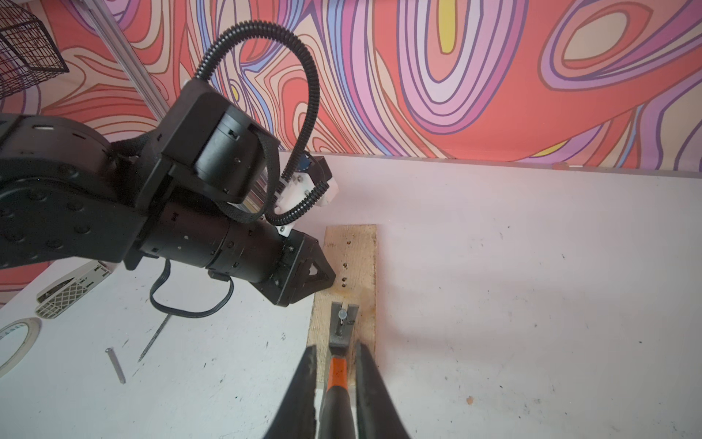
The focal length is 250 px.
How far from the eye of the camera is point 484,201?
0.423 m

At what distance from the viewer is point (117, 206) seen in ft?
0.469

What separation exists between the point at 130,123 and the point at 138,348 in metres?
0.566

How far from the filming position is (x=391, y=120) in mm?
528

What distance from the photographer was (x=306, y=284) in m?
0.271

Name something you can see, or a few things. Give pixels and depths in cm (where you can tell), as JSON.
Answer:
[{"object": "wooden board", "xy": [357, 250], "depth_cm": 35.4}, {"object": "nail", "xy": [342, 315]}]

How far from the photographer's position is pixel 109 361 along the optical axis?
13.89 inches

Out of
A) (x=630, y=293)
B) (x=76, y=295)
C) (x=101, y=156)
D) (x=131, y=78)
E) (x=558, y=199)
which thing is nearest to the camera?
(x=101, y=156)

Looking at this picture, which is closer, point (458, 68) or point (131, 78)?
point (458, 68)

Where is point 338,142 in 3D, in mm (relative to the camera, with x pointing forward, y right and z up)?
(609, -3, 178)

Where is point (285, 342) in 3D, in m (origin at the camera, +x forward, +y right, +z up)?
(0.327, -0.071, -0.153)

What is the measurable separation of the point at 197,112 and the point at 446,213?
1.258 ft

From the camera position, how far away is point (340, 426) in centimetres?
6.1

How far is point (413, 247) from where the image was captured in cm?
38.7

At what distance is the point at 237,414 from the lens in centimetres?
28.5

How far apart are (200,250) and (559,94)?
0.557 metres

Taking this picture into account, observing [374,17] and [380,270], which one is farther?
[374,17]

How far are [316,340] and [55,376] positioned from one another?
39.7 cm
